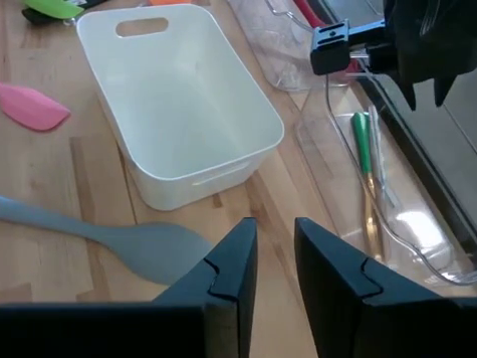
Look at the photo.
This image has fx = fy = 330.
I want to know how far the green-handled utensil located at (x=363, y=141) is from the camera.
Its depth is about 43 cm.
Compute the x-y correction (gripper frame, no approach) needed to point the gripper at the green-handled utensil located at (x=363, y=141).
The gripper should go 14 cm right and 5 cm down.
